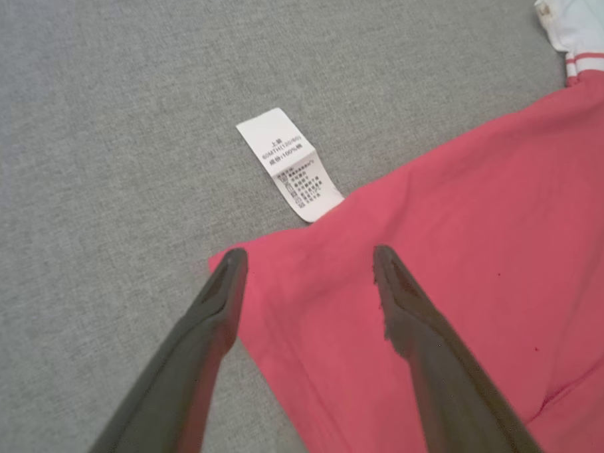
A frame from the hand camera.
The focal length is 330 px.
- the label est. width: 0.026 meters
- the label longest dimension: 0.060 meters
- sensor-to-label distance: 0.157 meters
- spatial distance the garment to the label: 0.111 meters
